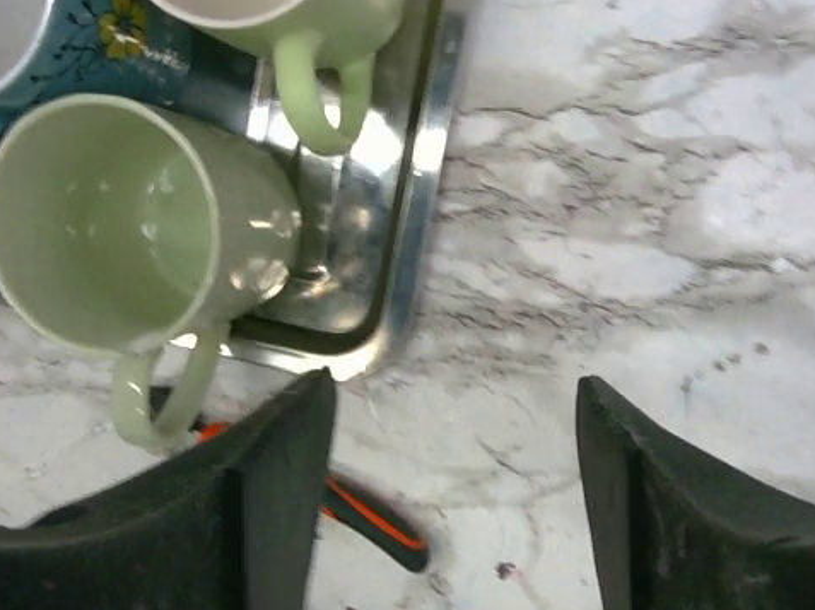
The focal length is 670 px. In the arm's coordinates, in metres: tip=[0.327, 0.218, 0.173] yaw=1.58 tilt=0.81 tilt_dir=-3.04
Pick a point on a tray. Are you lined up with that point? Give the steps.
Tray: pixel (344, 311)
Going straight down, the gripper lands at: (505, 323)
Error right in the image ≈ -0.074 m
Error up in the image ≈ 0.007 m
Image right, in the arm's axes = (cos(yaw), sin(yaw)) = (cos(1.58), sin(1.58)) = (-0.009, 1.000)
Image up, in the arm's axes = (-sin(yaw), cos(yaw)) = (-1.000, -0.009)
Move = error right × image right + error up × image up = -0.074 × (-0.009, 1.000) + 0.007 × (-1.000, -0.009) = (-0.006, -0.074) m
New position = tip + move = (0.327, 0.218) + (-0.006, -0.074) = (0.321, 0.144) m
Distance to move = √((-0.006)² + (-0.074)²) = 0.074 m
Lined up (within 0.02 m)? 0.074 ≥ 0.02, so no
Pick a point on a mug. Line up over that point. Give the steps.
Mug: pixel (139, 226)
Going straight down, the gripper lands at: (505, 323)
Error right in the image ≈ -0.165 m
Error up in the image ≈ 0.048 m
Image right, in the arm's axes = (cos(yaw), sin(yaw)) = (cos(1.58), sin(1.58)) = (-0.009, 1.000)
Image up, in the arm's axes = (-sin(yaw), cos(yaw)) = (-1.000, -0.009)
Move = error right × image right + error up × image up = -0.165 × (-0.009, 1.000) + 0.048 × (-1.000, -0.009) = (-0.047, -0.165) m
New position = tip + move = (0.327, 0.218) + (-0.047, -0.165) = (0.280, 0.053) m
Distance to move = √((-0.047)² + (-0.165)²) = 0.172 m
Already lined up (within 0.02 m)? 0.172 ≥ 0.02, so no
